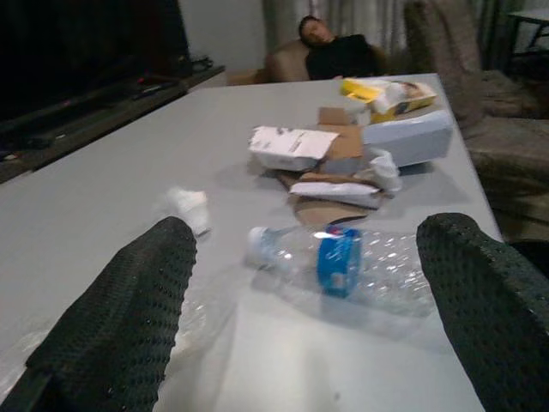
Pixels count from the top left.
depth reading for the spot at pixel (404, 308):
25.8 cm
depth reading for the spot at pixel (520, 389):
6.0 cm
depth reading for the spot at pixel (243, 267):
31.9 cm
